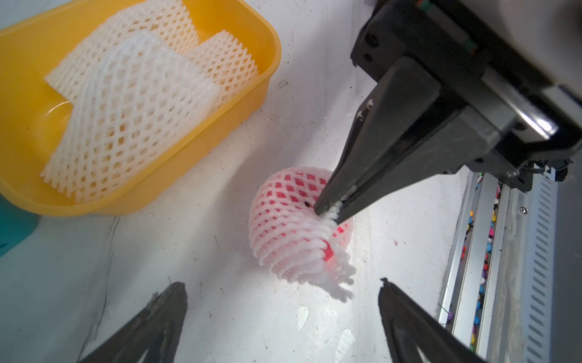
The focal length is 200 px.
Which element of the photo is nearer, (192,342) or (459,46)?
(459,46)

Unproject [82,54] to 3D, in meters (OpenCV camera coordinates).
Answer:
(-0.181, -0.104, 0.182)

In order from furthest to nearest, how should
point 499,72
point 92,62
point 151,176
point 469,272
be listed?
point 469,272 → point 92,62 → point 151,176 → point 499,72

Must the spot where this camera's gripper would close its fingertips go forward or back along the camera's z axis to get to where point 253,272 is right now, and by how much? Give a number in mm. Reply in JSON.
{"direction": "forward", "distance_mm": 102}

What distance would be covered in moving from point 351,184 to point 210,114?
131 millimetres

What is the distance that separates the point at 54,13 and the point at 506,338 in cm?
52.9

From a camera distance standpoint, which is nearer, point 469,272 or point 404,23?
point 404,23

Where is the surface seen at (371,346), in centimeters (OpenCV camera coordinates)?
(8.2, 15.1, 19.6)

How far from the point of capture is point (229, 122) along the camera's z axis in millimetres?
204

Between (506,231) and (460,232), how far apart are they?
0.074 m

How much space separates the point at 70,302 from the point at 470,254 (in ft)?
1.344

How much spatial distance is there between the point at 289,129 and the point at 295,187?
0.132 metres

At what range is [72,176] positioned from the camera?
0.497 ft

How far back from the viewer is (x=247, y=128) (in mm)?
246

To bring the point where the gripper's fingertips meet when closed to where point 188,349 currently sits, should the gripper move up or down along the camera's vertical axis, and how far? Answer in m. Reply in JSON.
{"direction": "down", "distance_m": 0.083}

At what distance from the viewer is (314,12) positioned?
337mm

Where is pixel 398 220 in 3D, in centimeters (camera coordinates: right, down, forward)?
(13.3, 4.7, 24.3)

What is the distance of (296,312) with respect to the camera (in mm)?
193

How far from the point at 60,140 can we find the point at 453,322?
44.0cm

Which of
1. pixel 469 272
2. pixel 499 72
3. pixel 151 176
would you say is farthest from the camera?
pixel 469 272

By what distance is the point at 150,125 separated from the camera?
5.69 inches

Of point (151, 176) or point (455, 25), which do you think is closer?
point (455, 25)

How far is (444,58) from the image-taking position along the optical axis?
84 mm

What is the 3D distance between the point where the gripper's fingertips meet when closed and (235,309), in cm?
11.7

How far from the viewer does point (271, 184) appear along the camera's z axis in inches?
5.73

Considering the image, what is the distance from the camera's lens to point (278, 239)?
4.80 inches

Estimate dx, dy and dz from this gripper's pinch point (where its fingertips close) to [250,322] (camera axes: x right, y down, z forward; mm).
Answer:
(-32, 70, 89)
